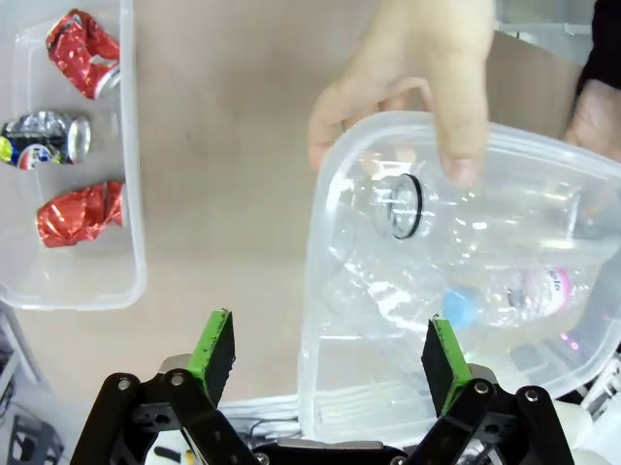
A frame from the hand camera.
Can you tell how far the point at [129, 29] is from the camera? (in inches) 11.5 in
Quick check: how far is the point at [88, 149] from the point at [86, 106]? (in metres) 0.051 m
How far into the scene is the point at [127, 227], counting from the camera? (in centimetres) 39.1 cm
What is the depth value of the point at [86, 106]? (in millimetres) 320 mm
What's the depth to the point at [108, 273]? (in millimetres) 410 mm
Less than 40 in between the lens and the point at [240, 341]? Yes
